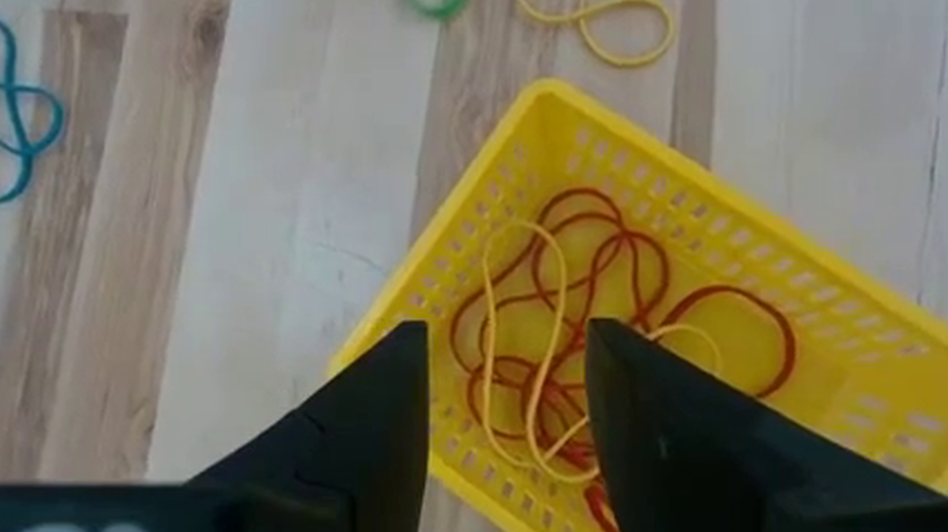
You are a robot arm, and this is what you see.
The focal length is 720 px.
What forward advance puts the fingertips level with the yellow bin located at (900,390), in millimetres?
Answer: about 91 mm
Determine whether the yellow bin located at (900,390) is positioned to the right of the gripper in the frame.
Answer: yes
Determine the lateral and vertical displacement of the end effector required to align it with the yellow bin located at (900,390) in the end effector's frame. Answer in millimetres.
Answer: 127 mm right / 65 mm down
